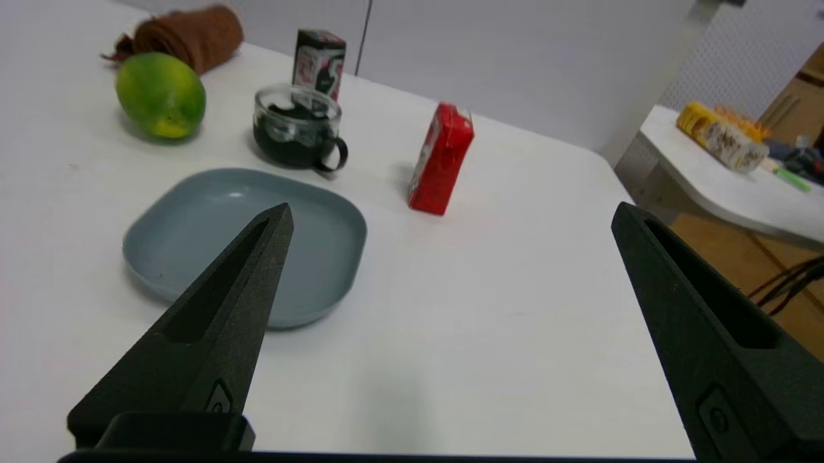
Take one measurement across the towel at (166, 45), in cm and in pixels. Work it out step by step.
Actual span ≈ 15.5 cm
Edges: (104, 55), (243, 34)
Span in pixels = √((243 - 104)² + (55 - 34)²) = 141 px
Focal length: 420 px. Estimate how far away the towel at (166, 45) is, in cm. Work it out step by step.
Depth = focal length × actual span / span in pixels = 420 × 15.5 / 141 = 46.2 cm
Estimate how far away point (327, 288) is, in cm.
27.9
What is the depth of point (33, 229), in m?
0.251
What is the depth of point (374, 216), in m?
0.360
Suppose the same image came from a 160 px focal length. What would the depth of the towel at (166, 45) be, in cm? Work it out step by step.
Depth = focal length × actual span / span in pixels = 160 × 15.5 / 141 = 17.6 cm
